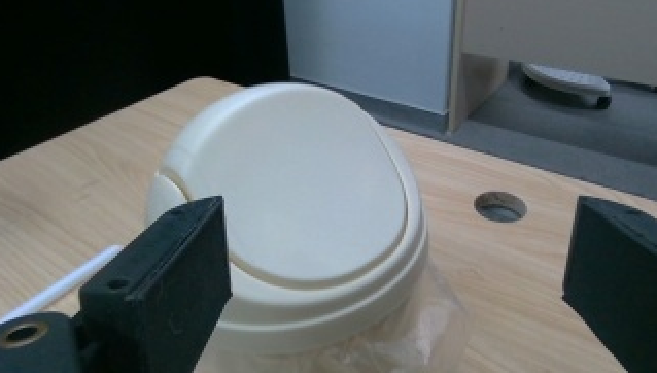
From the viewpoint of this shot, is the cream dome lid at pixel (299, 192) under 80 millimeters away? no
Guess how far the surface at (651, 349) is from the lens. 70 millimeters
Depth comparison between the surface at (132, 235) and the surface at (384, 11): which is farther? the surface at (384, 11)
the depth at the surface at (307, 128)? 196 millimeters
